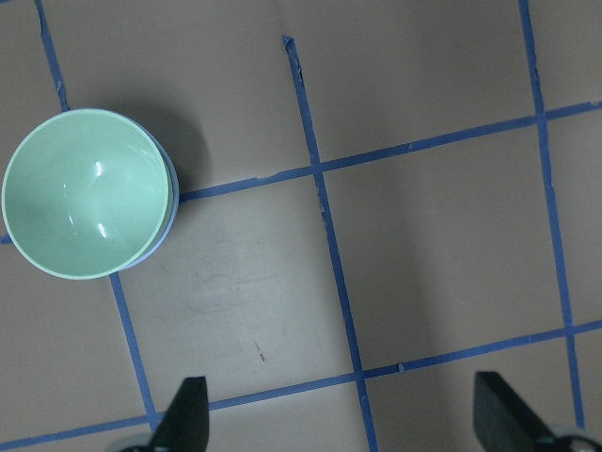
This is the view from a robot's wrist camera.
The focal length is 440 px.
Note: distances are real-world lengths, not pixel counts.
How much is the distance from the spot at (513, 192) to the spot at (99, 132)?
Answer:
42.4 centimetres
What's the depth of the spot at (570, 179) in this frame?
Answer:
46.2 centimetres
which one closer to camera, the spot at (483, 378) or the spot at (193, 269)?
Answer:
The spot at (483, 378)
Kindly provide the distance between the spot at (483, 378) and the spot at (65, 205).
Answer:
42.6 centimetres
